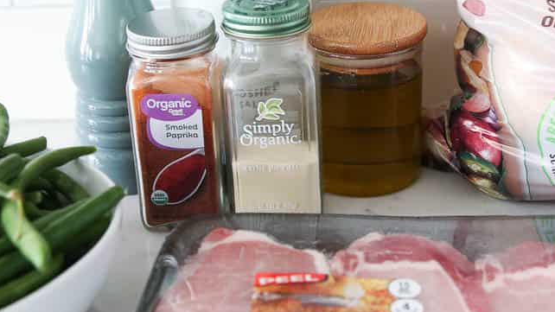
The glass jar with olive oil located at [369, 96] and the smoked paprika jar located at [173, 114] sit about 114 mm from each other.
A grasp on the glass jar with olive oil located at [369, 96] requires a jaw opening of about 55 mm.
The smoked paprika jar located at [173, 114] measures 43 mm across.
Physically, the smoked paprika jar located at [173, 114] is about 109 mm in length.
